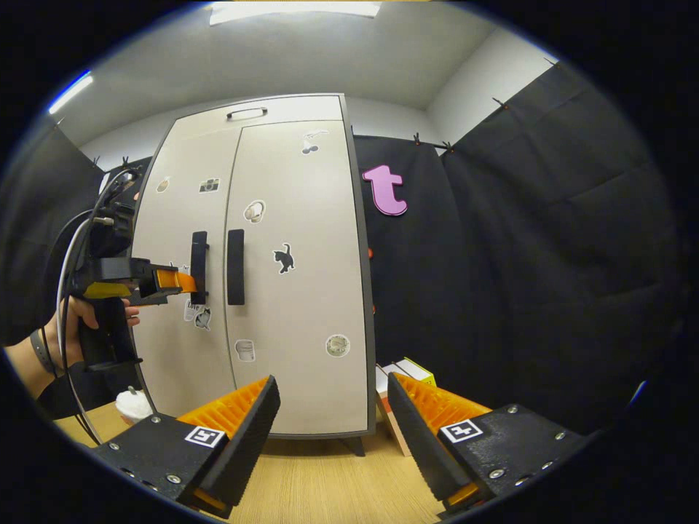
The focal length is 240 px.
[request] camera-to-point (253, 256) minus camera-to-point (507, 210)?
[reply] About -32.6 cm
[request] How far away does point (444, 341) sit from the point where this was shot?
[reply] About 83.9 cm
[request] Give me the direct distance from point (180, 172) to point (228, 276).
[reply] About 36.3 cm
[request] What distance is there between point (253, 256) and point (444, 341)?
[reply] About 80.7 cm
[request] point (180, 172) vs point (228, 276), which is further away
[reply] Point (180, 172)
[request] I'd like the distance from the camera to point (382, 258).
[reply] About 92.0 cm
